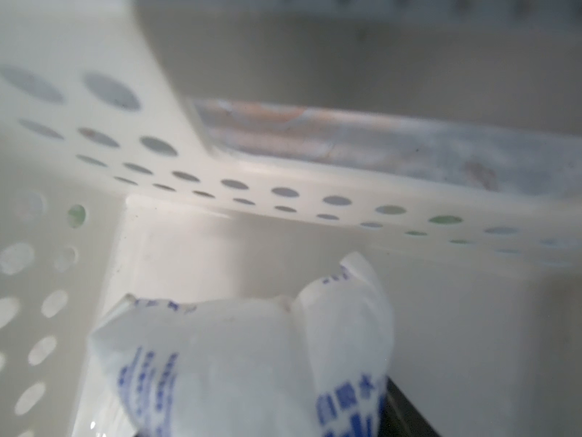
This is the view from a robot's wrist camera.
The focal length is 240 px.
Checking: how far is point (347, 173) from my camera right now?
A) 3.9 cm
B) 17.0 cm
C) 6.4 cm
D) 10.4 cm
C
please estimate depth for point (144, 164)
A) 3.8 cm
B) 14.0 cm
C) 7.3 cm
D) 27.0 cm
C
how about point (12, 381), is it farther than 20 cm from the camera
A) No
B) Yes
A
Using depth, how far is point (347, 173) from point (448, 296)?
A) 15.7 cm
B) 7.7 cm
B
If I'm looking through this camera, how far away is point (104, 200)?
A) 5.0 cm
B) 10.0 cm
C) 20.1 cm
B
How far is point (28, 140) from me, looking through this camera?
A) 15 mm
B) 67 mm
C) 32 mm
B
